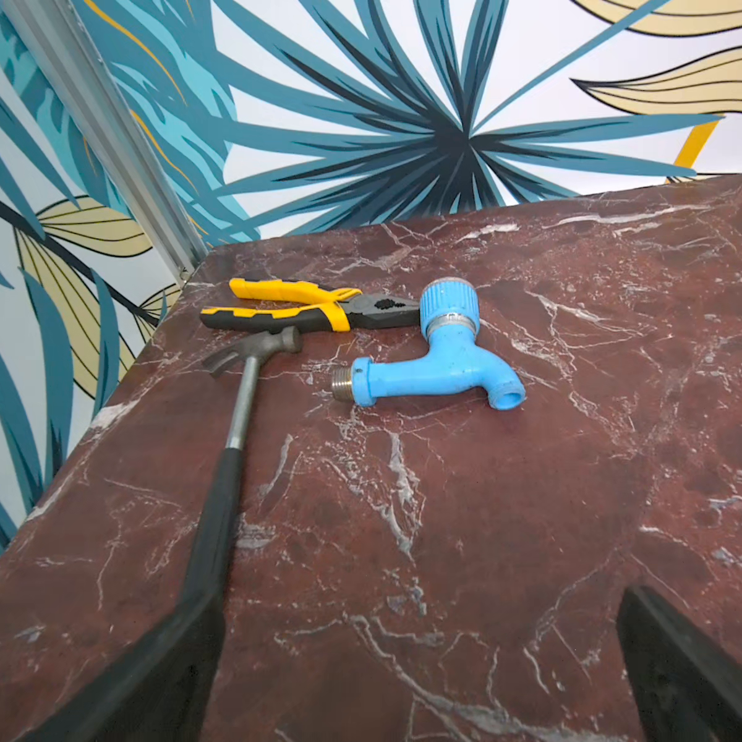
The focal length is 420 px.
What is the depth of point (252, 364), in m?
0.278
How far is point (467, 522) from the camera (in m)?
0.197
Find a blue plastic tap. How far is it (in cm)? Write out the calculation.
Position in the image: (459, 366)
Edge pixels: (428, 394), (431, 283)
Apparent size = sqrt((431 - 428)^2 + (394 - 283)^2) = 111 px
True size ≈ 6.7 cm
Distance = focal length * true size / apparent size = 420 * 6.7 / 111 = 25.4 cm
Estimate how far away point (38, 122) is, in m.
0.331
